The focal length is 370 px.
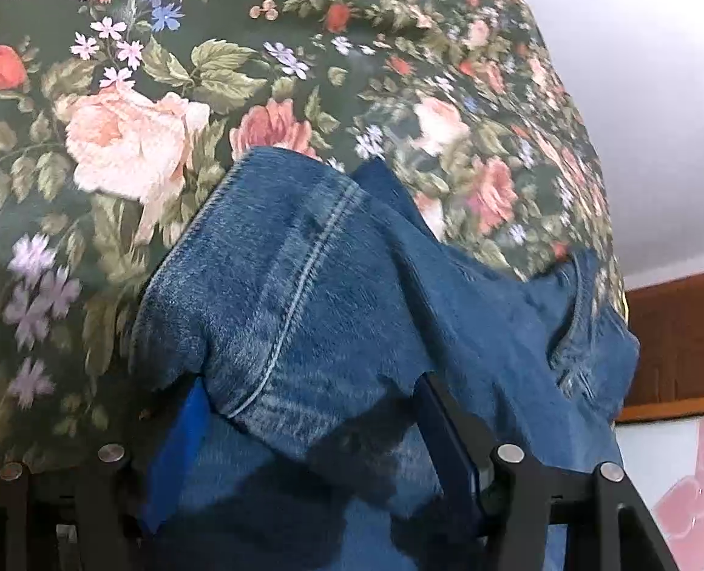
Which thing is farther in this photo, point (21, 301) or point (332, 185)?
point (332, 185)

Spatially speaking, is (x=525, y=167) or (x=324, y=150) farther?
(x=525, y=167)

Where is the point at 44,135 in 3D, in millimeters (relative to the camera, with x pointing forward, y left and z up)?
(76, 90, 46)

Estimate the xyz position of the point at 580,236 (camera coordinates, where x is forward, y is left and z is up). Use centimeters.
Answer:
(31.0, -22.2, 4.6)

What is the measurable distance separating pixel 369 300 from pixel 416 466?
0.06 m

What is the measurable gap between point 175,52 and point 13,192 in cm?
9.4

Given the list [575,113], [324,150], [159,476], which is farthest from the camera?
[575,113]

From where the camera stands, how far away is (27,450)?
0.07 meters

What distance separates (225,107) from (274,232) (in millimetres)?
68

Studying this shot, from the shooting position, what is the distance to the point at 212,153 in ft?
0.43

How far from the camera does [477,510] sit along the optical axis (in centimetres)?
6.5

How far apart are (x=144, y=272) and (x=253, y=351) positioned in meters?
0.04

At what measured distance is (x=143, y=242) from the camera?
10.5 cm

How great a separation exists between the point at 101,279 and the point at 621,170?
1953mm

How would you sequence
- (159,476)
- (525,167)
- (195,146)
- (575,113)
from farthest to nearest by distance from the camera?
(575,113), (525,167), (195,146), (159,476)

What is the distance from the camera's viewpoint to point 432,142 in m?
0.23

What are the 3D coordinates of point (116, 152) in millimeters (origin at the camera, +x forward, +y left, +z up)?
(99, 76, 44)

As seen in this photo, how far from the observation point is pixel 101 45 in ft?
0.31

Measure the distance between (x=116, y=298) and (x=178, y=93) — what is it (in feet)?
0.28

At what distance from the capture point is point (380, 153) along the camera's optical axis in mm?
220

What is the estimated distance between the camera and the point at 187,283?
10.0 cm

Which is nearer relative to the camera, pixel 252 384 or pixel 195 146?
pixel 252 384

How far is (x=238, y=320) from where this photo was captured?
0.337 ft
